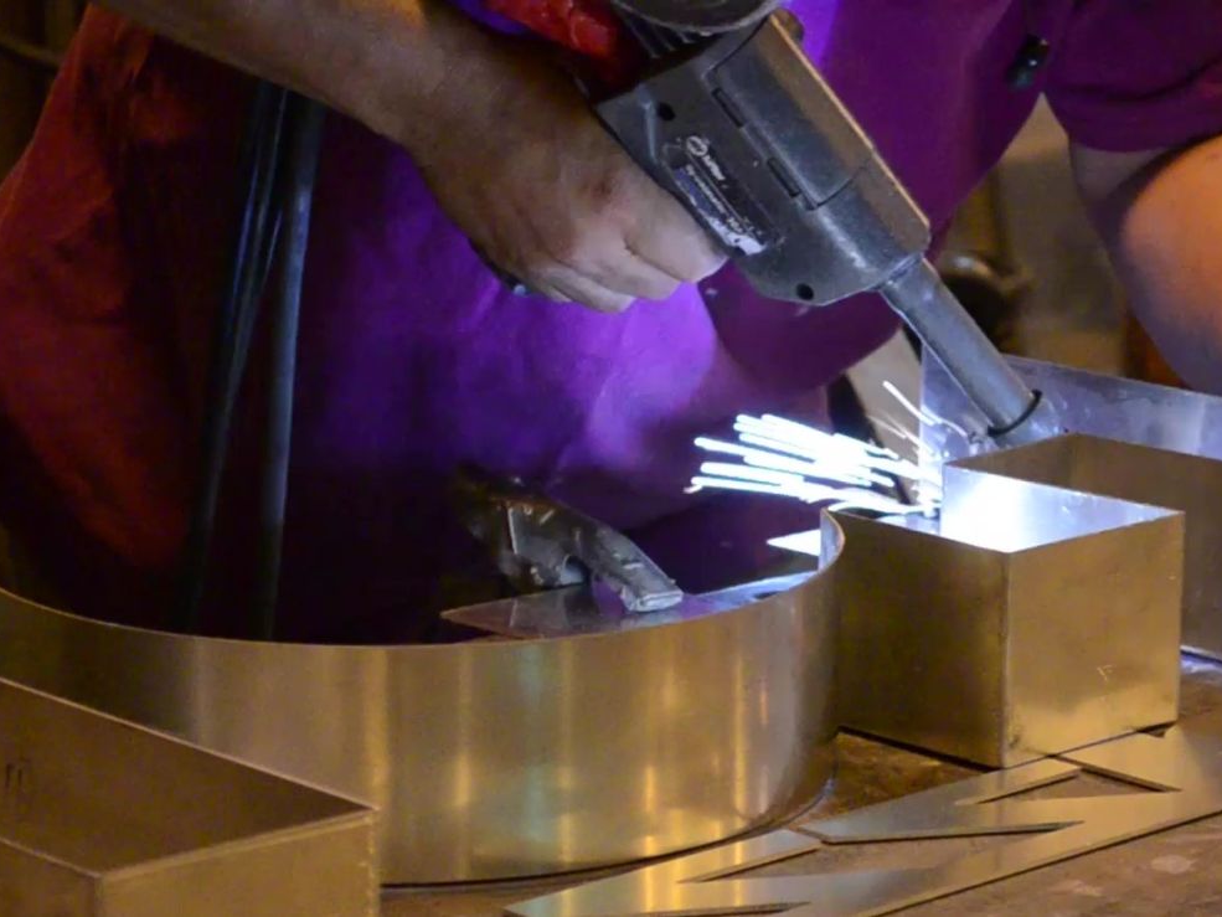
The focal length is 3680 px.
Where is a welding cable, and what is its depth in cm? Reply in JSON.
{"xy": [232, 331], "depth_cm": 169.6}
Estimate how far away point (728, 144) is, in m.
1.586
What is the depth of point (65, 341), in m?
1.808
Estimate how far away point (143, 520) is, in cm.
182.6
